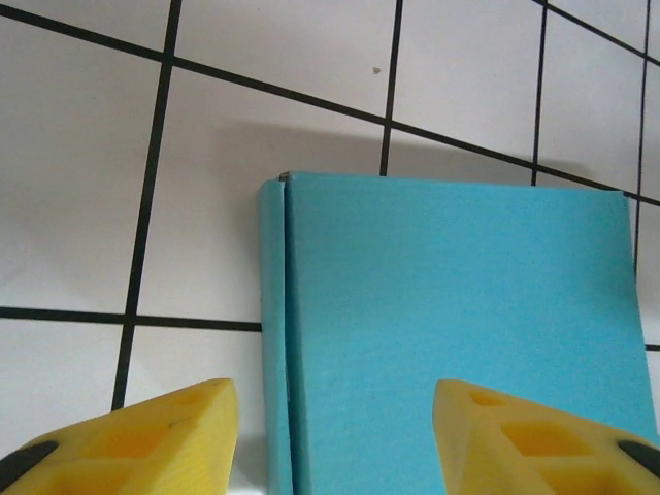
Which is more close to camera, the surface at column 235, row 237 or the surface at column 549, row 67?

The surface at column 235, row 237.

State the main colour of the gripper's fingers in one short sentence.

The gripper's fingers are yellow.

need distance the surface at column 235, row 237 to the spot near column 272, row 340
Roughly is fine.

2 inches.

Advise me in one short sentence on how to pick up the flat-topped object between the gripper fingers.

Grip it gently by opposite sides so that it isn't crushed or dented.

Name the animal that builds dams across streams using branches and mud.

The beaver

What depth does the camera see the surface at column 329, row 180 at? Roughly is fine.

6 inches.

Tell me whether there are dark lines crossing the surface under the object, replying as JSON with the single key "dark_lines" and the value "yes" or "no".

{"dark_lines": "yes"}

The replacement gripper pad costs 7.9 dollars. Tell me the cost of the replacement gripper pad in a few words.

7.9 dollars

